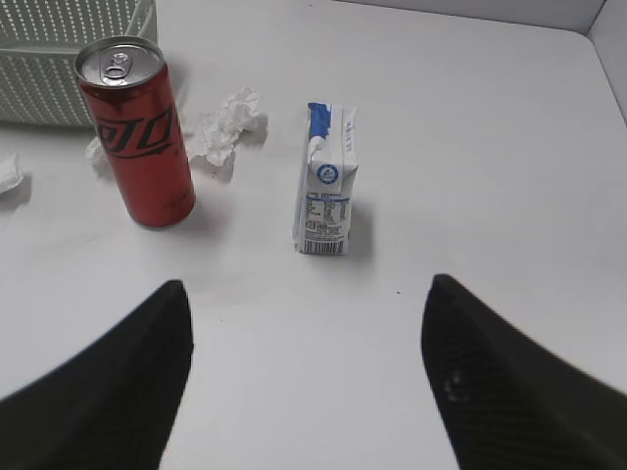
For a vector drawn from the can at column 122, row 75 to the tissue at column 12, row 176 in image coordinates, does its horizontal component point right or left?
Answer: left
Which way, right or left in the camera's view, would the can at column 122, row 75 move if kicked on the side turned toward the tissue at column 12, row 176?
Answer: right
